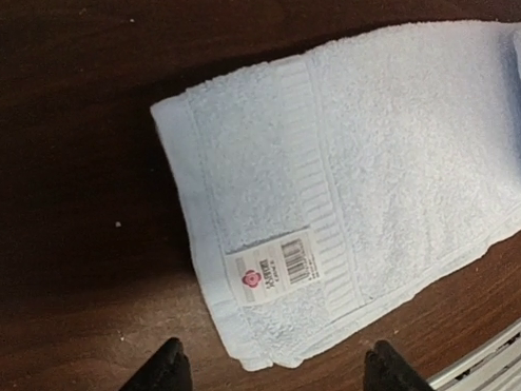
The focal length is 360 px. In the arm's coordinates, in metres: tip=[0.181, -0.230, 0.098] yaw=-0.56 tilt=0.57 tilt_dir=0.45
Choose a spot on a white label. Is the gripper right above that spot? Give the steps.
White label: at (270, 270)
Spot straight below the gripper: (224, 289)
Offset right in the picture ≈ 0.023 m
Offset up in the picture ≈ 0.009 m
Picture right, in the arm's axes = (cos(yaw), sin(yaw)) = (cos(-0.56), sin(-0.56)) = (0.847, -0.531)
Picture up, in the arm's axes = (-sin(yaw), cos(yaw)) = (0.531, 0.847)
Move = offset right × picture right + offset up × picture up = 0.023 × (0.847, -0.531) + 0.009 × (0.531, 0.847) = (0.024, -0.005) m
New position = tip + move = (0.181, -0.230) + (0.024, -0.005) = (0.205, -0.235) m
Distance to move = √(0.024² + (-0.005)²) = 0.025 m
Lined up (within 0.02 m)? 0.025 ≥ 0.02, so no
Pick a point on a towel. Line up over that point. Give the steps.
Towel: at (347, 170)
Spot straight below the gripper: (224, 289)
Offset right in the picture ≈ 0.068 m
Offset up in the picture ≈ 0.061 m
Picture right, in the arm's axes = (cos(yaw), sin(yaw)) = (cos(-0.56), sin(-0.56)) = (0.847, -0.531)
Picture up, in the arm's axes = (-sin(yaw), cos(yaw)) = (0.531, 0.847)
Move = offset right × picture right + offset up × picture up = 0.068 × (0.847, -0.531) + 0.061 × (0.531, 0.847) = (0.090, 0.016) m
New position = tip + move = (0.181, -0.230) + (0.090, 0.016) = (0.271, -0.214) m
Distance to move = √(0.090² + 0.016²) = 0.091 m
Lined up before the move (within 0.02 m)? 0.091 ≥ 0.02, so no
